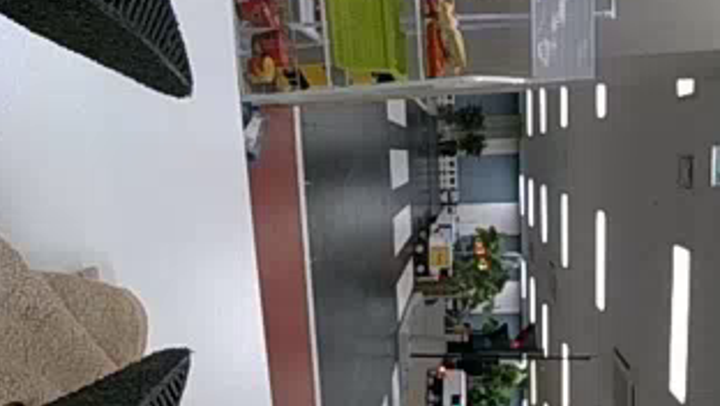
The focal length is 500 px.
Operator: Estimate the depth separation of the surface at 416,116 relative to the surface at 508,40. [m] No need to be exact. Tell me briefly.
Robot: Close to 6.0 m.
Operator: In terms of distance to the camera, which is greater: the surface at 84,238 or the surface at 700,70? Tell me briefly.
Robot: The surface at 700,70, by depth.
Operator: Could you estimate how far the surface at 658,344 is from the camera? [m] No need to be exact. Tell me briefly.
Robot: Somewhere near 4.3 m.
Operator: what depth is the surface at 363,381 at
[m] No need to be exact. Answer in a sentence.
Robot: It's roughly 4.6 m from the lens.
